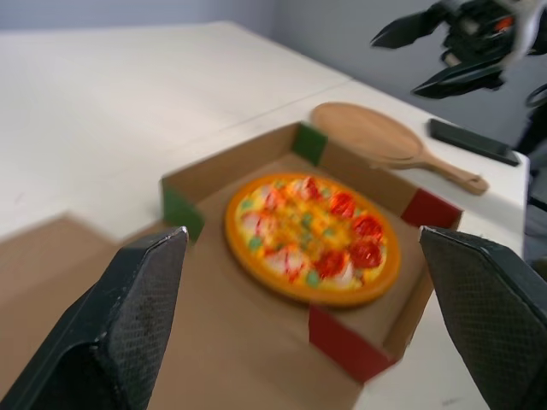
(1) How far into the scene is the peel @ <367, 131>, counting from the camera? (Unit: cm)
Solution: Maybe 53.3 centimetres.
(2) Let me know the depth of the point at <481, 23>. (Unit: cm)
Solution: Depth: 27.7 centimetres.
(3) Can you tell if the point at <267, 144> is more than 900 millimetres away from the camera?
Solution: no
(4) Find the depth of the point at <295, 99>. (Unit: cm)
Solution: It's 59.6 centimetres away.
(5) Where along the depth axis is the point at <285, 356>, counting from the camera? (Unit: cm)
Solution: The point at <285, 356> sits about 23.1 centimetres away.
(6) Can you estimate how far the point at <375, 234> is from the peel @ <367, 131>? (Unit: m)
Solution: roughly 0.254 metres
